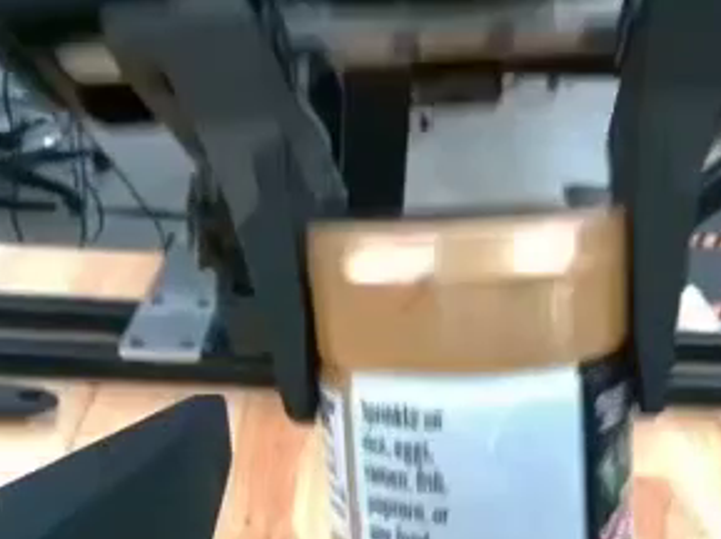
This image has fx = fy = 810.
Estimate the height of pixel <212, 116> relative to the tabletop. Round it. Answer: 27cm
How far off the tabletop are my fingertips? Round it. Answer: 26cm
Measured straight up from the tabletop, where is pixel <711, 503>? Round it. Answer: 0cm
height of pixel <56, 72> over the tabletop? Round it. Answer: 28cm
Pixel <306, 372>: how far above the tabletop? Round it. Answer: 24cm
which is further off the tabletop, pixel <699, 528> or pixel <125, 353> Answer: pixel <125, 353>
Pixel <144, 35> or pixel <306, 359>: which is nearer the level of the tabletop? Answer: pixel <306, 359>
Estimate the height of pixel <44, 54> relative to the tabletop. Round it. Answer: 28cm
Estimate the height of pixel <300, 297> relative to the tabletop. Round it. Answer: 25cm
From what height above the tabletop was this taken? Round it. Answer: 32cm
